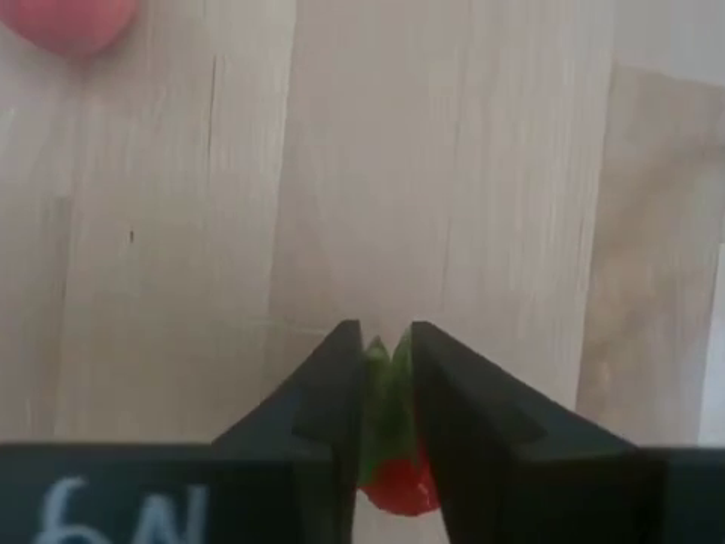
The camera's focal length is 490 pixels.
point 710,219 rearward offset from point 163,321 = 4.8cm.
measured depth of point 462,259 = 13.9cm.
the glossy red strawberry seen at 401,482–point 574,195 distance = 9.7cm.
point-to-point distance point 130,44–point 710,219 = 17.9cm.
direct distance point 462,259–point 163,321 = 8.1cm.
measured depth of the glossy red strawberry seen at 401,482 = 10.4cm.
